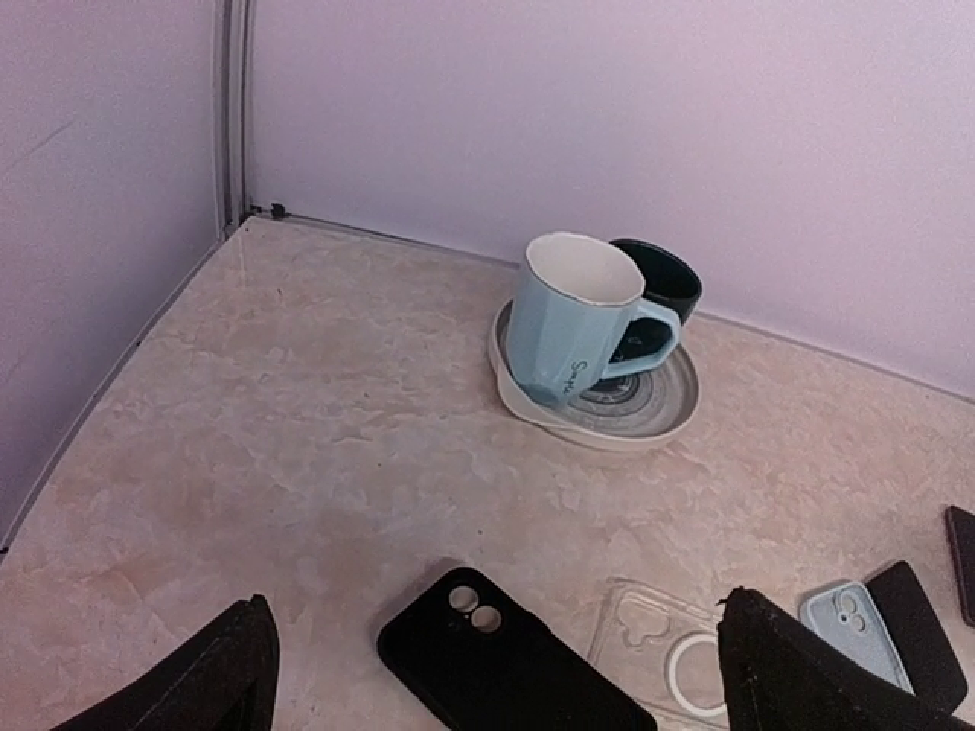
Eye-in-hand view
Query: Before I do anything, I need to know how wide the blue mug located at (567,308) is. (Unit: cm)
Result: ~10.2 cm
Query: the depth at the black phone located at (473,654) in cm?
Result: ~26.2 cm
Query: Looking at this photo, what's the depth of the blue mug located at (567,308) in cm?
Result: ~32.5 cm
